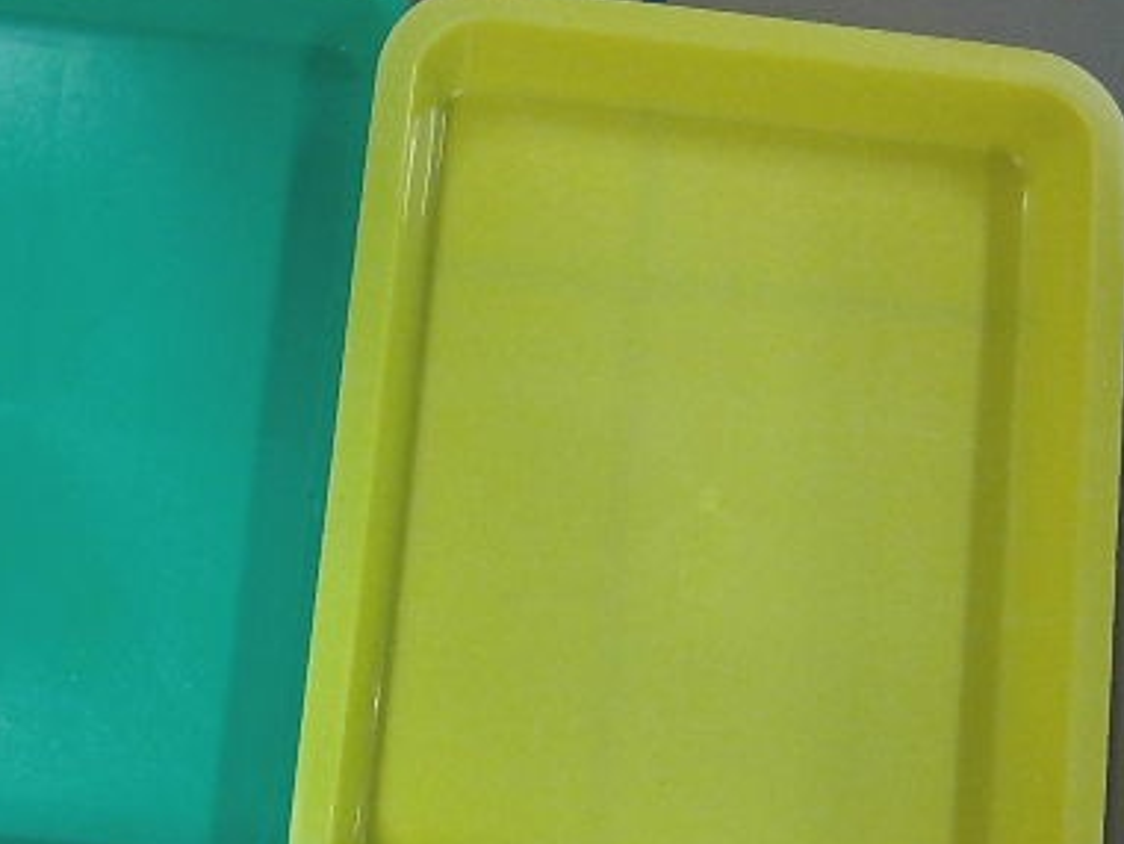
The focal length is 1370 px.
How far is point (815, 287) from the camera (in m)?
0.49
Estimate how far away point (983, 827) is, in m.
0.47
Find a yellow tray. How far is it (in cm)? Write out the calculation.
Pixel: (718, 603)
Edges: (337, 461), (1114, 543)
Apparent size = √((1114 - 337)² + (543 - 461)²) = 781 px
True size ≈ 25.8 cm
Distance = focal length · true size / apparent size = 1370 · 25.8 / 781 = 45.3 cm
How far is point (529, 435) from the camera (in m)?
0.48
